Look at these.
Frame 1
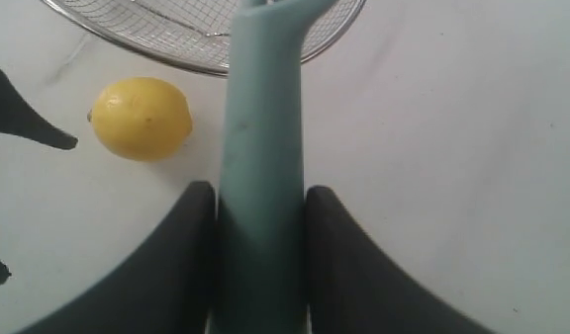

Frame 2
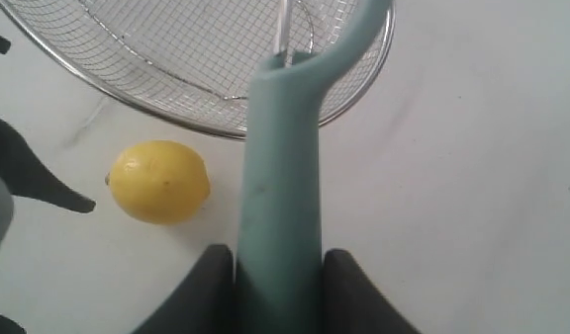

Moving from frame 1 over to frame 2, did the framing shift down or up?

Up

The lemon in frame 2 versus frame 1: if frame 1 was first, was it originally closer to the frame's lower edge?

No

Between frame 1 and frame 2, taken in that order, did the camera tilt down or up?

Up

